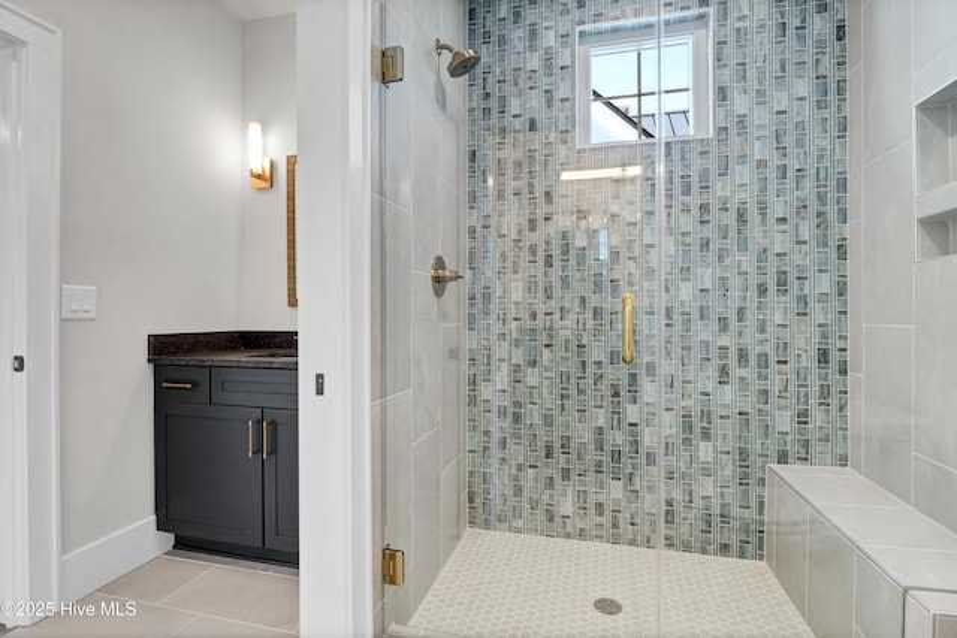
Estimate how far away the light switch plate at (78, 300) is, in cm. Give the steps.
Endpoints: (60, 302), (97, 302)
Actual size ≈ 12.8 cm
Size in pixels = 97 - 60 = 37 px
Focal length ≈ 500 px
Distance from the camera = focal length × actual size / size in pixels = 500 × 12.8 / 37 = 173.0 cm
